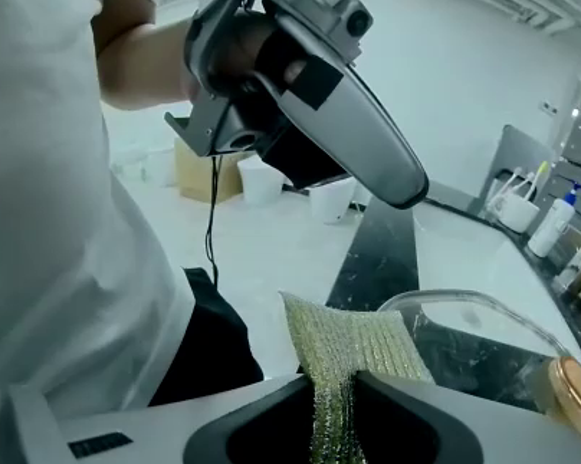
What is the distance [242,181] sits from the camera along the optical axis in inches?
95.84

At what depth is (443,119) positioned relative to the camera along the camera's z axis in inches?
63.96

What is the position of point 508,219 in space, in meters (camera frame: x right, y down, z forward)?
(0.595, -0.061, 0.419)

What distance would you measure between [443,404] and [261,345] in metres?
1.162

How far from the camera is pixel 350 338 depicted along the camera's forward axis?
10.4 centimetres

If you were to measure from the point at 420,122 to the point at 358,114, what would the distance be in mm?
2262

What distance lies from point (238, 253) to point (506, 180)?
244.9 cm

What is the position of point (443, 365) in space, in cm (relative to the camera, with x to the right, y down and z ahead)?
(11.6, 10.4, 12.1)

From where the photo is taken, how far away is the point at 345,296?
190 millimetres

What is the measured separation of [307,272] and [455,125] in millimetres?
1909

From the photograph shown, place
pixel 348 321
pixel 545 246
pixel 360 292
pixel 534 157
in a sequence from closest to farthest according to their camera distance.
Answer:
1. pixel 348 321
2. pixel 360 292
3. pixel 545 246
4. pixel 534 157

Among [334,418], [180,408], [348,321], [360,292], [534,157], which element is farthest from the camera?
[534,157]

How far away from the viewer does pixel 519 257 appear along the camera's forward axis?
32.3 centimetres

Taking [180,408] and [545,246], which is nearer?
[180,408]

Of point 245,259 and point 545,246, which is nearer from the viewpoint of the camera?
point 545,246

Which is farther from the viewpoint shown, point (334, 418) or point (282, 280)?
point (282, 280)

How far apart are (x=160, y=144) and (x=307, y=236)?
239.1 cm

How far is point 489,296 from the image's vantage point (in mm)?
174

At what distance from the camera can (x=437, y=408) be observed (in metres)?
0.044

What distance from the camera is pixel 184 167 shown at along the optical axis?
2367 millimetres

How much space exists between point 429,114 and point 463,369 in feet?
7.513

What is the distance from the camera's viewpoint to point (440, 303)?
177 mm

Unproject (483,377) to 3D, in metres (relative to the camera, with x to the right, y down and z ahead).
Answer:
(0.154, 0.117, 0.107)
